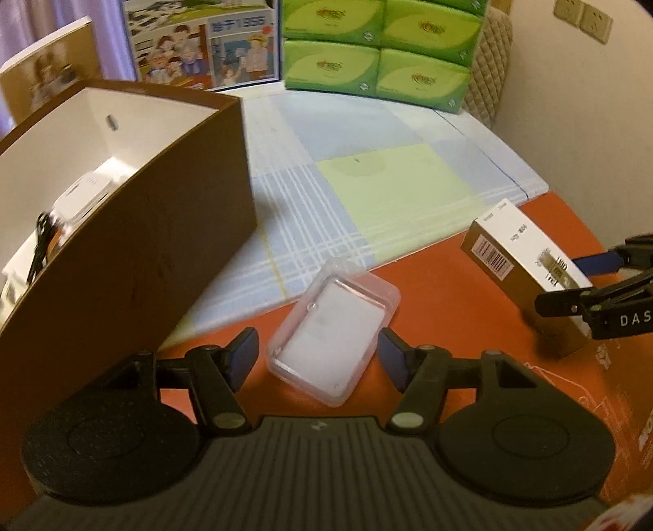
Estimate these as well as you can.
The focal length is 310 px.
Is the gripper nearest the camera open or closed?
It is open
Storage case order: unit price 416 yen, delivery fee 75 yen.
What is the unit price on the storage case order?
416 yen
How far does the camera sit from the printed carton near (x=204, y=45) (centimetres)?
~33.0 cm
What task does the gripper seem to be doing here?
It seems to be reaching for a small clear plastic case on the table.
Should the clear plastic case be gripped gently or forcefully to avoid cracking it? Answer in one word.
Gently
